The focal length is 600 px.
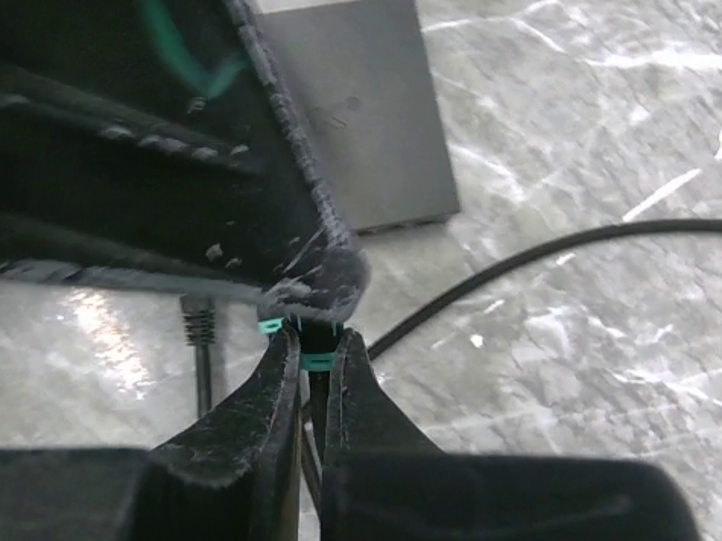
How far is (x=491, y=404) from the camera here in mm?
271

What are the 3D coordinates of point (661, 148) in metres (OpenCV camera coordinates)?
(0.145, -0.059, 0.292)

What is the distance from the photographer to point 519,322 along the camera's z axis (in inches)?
10.87

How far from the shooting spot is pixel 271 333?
0.250m

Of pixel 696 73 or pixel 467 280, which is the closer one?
pixel 467 280

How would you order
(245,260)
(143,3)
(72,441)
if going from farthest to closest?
(72,441) → (245,260) → (143,3)

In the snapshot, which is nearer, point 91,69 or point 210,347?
point 91,69

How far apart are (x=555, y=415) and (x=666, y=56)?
18.3cm

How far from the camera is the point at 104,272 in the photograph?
89mm

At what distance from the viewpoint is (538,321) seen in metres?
0.277

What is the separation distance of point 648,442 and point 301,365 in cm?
21.8

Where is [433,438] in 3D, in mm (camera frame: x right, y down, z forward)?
(32, 75, 267)

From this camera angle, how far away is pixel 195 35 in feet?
0.265

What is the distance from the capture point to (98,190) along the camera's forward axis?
8.4cm

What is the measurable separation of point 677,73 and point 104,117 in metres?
0.298

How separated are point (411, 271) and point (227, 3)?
0.202 m

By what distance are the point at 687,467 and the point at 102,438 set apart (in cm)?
26.3

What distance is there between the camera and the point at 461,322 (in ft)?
0.897

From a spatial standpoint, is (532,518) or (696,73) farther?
(696,73)

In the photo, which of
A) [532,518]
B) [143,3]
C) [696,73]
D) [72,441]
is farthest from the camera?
[696,73]

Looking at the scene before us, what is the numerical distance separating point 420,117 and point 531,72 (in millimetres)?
72

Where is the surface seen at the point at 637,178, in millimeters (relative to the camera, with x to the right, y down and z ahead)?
(132, -44, 289)

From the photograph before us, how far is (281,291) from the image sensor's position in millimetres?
103
